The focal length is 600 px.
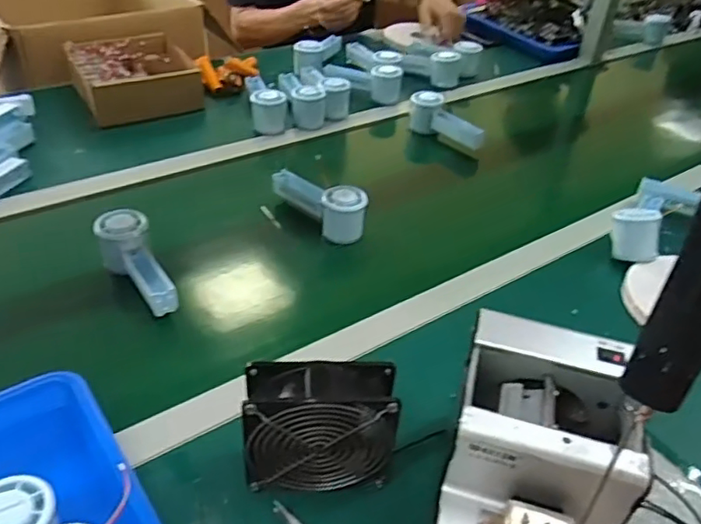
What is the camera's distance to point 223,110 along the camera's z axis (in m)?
1.091

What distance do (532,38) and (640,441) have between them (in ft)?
4.198

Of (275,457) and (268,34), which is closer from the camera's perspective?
(275,457)

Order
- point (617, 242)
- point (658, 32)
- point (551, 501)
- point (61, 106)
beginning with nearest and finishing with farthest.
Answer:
point (551, 501), point (617, 242), point (61, 106), point (658, 32)

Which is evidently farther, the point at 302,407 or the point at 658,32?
the point at 658,32

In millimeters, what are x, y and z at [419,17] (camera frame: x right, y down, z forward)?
(157, -556, 1366)

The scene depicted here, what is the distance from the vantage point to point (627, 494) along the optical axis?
0.384m

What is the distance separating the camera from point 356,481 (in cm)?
49.4

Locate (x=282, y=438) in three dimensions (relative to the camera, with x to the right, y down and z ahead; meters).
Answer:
(-0.052, 0.136, 0.463)

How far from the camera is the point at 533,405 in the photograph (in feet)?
1.434

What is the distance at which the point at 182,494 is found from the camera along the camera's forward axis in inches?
19.50

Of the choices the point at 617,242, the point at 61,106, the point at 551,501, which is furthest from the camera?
the point at 61,106

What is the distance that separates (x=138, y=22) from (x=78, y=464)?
2.786 ft

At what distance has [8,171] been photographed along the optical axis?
843mm

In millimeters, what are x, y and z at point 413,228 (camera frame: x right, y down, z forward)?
(113, -59, 1074)

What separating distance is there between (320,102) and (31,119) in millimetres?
467

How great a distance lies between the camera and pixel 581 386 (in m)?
0.453

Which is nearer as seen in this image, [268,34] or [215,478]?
[215,478]

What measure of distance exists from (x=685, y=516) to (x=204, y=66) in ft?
3.400

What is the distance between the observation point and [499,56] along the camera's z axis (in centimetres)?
132.4

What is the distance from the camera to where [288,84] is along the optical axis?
1.122 metres

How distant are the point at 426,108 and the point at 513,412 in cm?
71.7

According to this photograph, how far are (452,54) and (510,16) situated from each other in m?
0.350
